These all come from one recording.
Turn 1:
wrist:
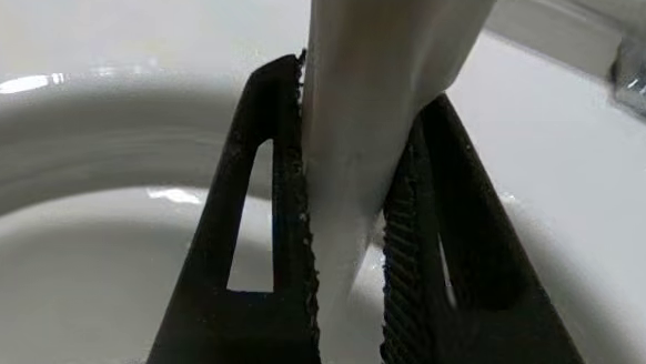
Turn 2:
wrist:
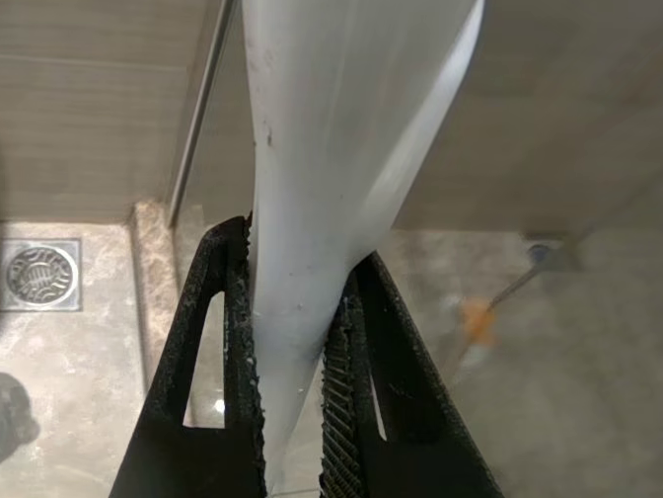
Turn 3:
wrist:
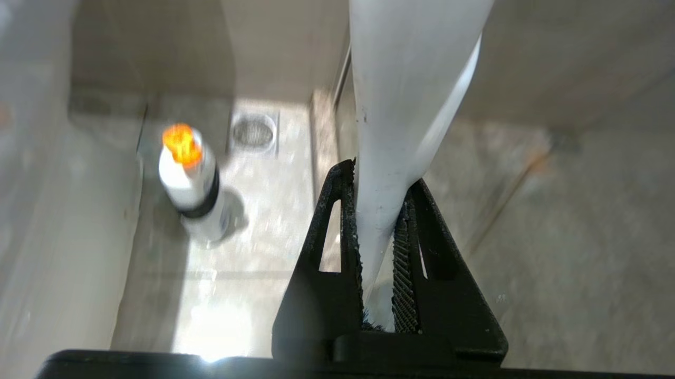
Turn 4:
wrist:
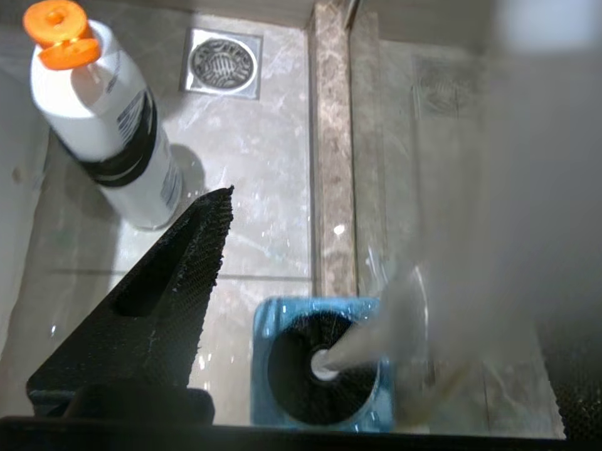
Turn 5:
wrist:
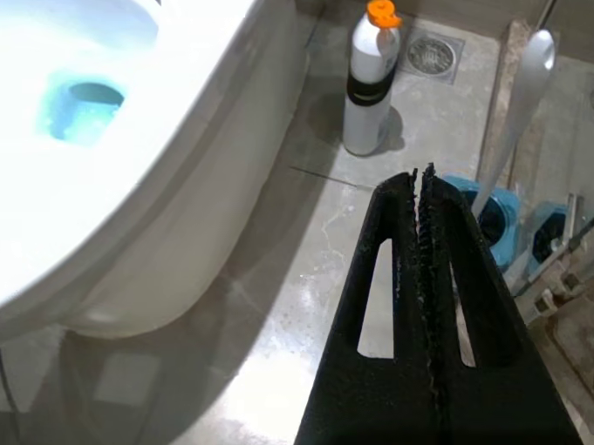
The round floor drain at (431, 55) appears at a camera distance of 95 cm.
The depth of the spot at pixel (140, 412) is 72 cm.
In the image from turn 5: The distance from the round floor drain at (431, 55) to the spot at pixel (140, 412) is 71 cm.
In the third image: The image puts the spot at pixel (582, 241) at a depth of 74 cm.
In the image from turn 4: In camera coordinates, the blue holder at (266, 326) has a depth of 29 cm.
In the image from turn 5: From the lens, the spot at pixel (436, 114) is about 90 cm away.
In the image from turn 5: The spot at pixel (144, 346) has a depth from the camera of 76 cm.
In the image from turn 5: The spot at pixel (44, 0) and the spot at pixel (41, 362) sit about 45 cm from each other.
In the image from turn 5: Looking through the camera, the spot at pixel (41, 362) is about 76 cm away.
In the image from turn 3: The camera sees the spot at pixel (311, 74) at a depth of 67 cm.
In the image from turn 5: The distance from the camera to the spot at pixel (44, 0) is 60 cm.
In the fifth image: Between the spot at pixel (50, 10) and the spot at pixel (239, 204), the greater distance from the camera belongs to the spot at pixel (239, 204).
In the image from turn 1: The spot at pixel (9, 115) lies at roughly 20 cm from the camera.
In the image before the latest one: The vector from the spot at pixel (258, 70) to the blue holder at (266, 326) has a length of 39 cm.
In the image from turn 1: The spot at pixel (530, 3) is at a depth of 22 cm.
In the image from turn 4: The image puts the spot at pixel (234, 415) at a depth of 43 cm.
